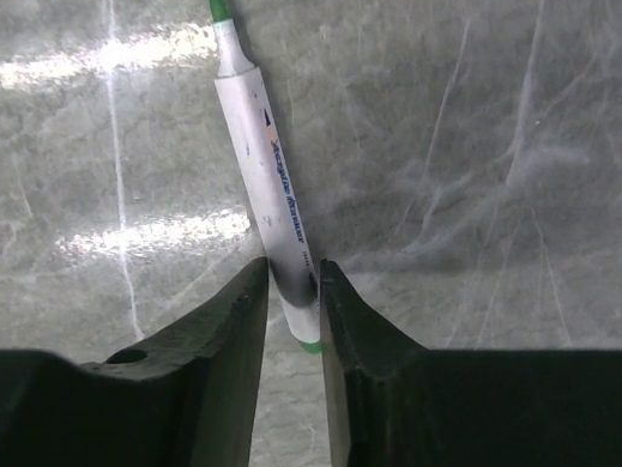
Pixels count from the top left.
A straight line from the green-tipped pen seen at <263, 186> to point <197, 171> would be 1.0 in long.
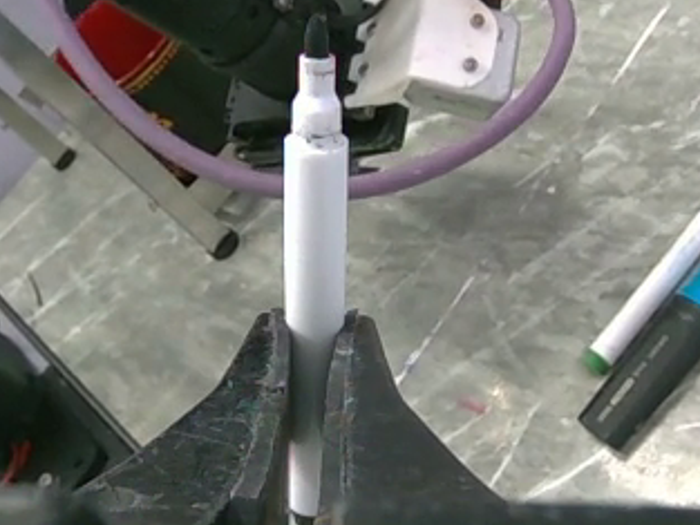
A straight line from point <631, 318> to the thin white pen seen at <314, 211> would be 12.5 in long.
